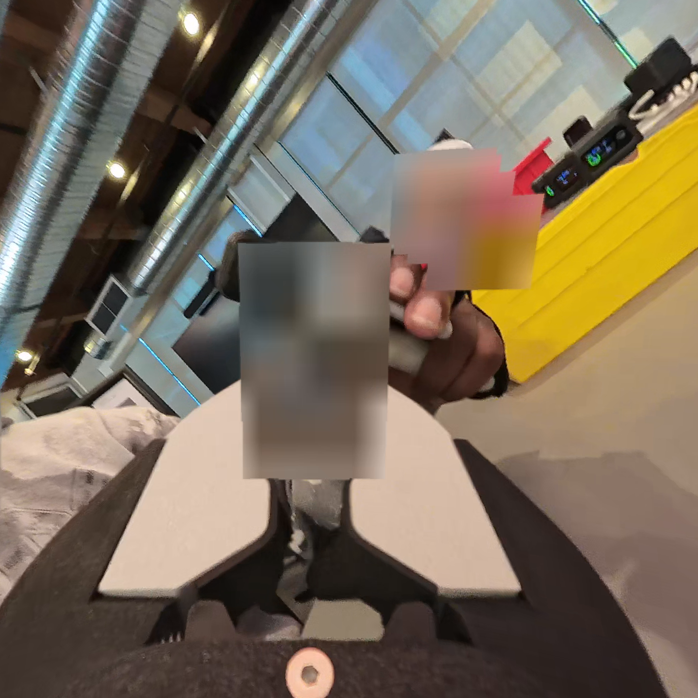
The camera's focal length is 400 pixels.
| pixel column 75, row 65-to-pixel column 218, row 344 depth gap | 1.24 metres |
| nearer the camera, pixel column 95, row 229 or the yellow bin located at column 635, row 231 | the yellow bin located at column 635, row 231 |
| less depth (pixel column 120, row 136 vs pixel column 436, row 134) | pixel column 120, row 136 |
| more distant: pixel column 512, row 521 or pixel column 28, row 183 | pixel column 28, row 183 |
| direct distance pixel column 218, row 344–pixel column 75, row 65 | 1.89 metres |
